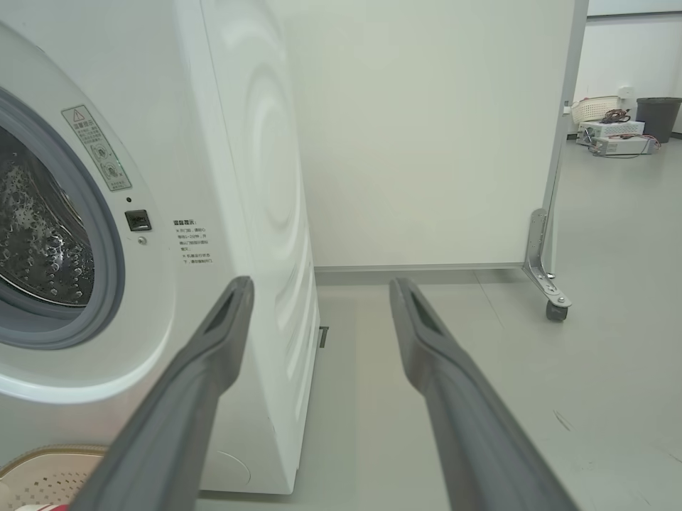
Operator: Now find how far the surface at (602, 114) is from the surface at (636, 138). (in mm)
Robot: roughly 542mm
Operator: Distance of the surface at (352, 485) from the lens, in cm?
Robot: Its depth is about 55.1cm.
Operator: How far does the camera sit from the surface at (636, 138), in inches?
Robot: 109.5in from the camera.
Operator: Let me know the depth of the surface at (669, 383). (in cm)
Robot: 70.9cm, roughly.
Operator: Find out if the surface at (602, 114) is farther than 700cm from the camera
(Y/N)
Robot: N.
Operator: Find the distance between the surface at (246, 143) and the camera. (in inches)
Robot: The camera is 15.6in from the surface at (246, 143).
